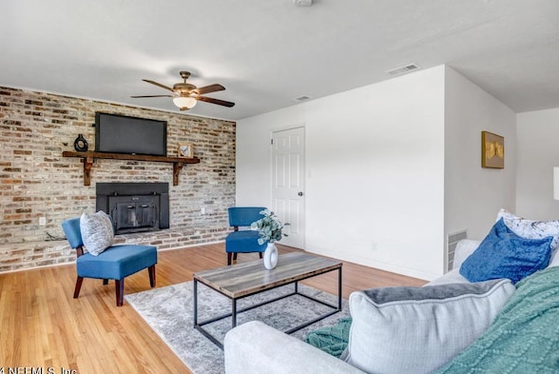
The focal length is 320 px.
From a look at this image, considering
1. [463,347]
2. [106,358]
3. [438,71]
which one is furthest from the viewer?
[438,71]

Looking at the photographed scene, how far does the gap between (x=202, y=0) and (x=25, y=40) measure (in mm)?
1847

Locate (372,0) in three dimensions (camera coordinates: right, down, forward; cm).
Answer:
(65, -130, 224)

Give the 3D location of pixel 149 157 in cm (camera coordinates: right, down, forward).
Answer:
(-213, -48, 516)

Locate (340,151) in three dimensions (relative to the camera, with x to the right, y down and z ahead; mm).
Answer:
(876, -505, 4574)

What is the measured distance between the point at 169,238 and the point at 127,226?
693 millimetres

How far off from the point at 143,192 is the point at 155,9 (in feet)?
11.5

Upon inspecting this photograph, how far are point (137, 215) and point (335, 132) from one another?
343 centimetres

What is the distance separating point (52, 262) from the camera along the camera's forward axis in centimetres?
411

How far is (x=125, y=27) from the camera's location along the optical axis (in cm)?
257

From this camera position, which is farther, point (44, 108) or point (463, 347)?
point (44, 108)

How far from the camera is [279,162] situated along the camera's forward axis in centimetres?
562

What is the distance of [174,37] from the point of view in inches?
109

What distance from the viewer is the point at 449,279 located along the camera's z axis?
2086 mm

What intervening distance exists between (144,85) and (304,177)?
2679 millimetres

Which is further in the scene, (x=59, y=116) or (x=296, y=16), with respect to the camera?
(x=59, y=116)

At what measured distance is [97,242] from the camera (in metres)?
3.06

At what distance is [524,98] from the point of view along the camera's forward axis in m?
4.94

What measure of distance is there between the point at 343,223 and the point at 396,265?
0.92 m

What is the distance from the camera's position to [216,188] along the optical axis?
6283mm

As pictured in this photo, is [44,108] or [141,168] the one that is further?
[141,168]

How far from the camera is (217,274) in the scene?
7.81ft

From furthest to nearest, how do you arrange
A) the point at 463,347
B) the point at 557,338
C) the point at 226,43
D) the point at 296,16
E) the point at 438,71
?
the point at 438,71
the point at 226,43
the point at 296,16
the point at 463,347
the point at 557,338
